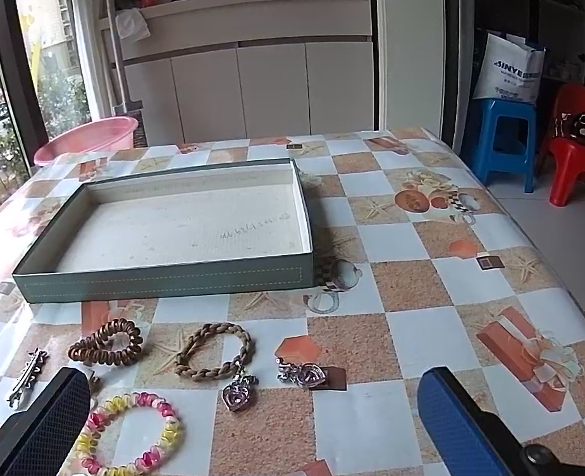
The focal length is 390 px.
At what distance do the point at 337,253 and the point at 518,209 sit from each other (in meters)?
1.566

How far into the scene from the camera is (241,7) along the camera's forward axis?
54.13 inches

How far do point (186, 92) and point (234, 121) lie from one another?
0.251 m

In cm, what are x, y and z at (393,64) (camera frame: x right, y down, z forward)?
(41.6, -69.2, 141.7)

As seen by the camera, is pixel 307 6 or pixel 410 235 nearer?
pixel 410 235

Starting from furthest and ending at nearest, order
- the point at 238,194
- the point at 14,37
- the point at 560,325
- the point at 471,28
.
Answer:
the point at 471,28
the point at 14,37
the point at 238,194
the point at 560,325

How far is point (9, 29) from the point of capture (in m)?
0.933

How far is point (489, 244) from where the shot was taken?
369 mm

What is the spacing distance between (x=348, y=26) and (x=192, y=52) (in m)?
0.662

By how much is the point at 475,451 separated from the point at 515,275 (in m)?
0.309

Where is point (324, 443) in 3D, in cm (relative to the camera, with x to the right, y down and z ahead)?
(2.2, 12.4, 21.2)

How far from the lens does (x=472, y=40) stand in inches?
52.27

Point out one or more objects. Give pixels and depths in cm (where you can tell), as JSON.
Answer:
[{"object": "pastel coil bracelet", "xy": [128, 437]}, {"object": "braided bracelet", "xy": [217, 349]}, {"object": "checked oilcloth", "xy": [421, 316], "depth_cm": 29.8}, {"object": "empty grey-green tray", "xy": [162, 281], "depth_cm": 31.7}, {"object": "brown coil hair tie", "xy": [106, 343]}]

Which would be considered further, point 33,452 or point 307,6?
point 307,6

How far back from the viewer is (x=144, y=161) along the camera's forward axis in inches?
24.46

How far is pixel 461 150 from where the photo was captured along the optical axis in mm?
1656

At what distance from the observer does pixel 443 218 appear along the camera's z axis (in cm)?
41.4

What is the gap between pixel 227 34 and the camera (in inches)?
56.80
